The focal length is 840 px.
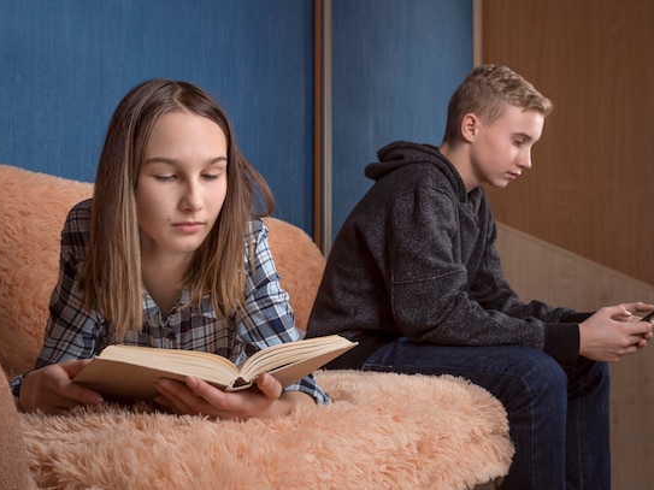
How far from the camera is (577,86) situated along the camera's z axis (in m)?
2.49

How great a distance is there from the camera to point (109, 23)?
195cm

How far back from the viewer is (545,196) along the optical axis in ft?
8.39

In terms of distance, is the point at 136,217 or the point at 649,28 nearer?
the point at 136,217

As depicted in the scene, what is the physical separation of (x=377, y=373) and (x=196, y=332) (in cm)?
39

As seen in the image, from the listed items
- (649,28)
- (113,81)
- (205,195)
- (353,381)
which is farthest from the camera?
(649,28)

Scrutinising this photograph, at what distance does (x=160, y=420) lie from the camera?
0.94 m

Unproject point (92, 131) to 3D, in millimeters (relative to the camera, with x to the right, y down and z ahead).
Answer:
(-540, -260, 1938)

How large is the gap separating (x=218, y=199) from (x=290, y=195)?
4.73 ft

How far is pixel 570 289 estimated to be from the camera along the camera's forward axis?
98.3 inches

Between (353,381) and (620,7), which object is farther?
(620,7)

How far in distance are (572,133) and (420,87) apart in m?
0.50

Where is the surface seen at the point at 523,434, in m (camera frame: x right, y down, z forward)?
(0.33, 0.32, 1.43)

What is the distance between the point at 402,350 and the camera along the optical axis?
61.4 inches

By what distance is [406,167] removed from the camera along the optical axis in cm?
166

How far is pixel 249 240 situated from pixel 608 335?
0.72m

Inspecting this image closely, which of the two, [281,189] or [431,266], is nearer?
[431,266]

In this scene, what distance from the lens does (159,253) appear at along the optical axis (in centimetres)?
123

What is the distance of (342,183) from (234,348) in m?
1.51

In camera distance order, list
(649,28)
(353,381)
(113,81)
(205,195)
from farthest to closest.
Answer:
(649,28) → (113,81) → (353,381) → (205,195)

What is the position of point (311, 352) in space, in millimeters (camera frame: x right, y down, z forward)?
(-18, 123, 964)

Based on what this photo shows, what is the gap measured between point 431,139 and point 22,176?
146 cm

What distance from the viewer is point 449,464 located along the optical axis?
1.23 meters
